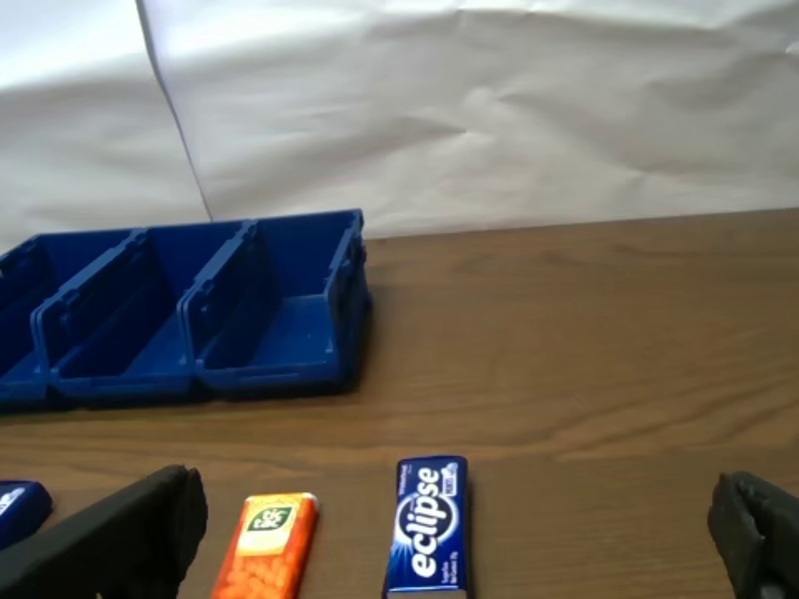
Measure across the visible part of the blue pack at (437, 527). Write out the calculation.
Physical size ≈ 3.3 cm
Opposite edges: (395, 527), (463, 527)
Size in the image = 463 − 395 = 68 px
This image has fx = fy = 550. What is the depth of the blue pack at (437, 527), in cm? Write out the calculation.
Depth = focal length × physical size / size in the image = 550 × 3.3 / 68 = 26.7 cm
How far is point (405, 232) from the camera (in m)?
0.62
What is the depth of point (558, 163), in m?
0.58
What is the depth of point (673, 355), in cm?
40.0
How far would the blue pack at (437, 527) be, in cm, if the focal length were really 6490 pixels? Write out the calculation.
Depth = focal length × physical size / size in the image = 6490 × 3.3 / 68 = 315.0 cm
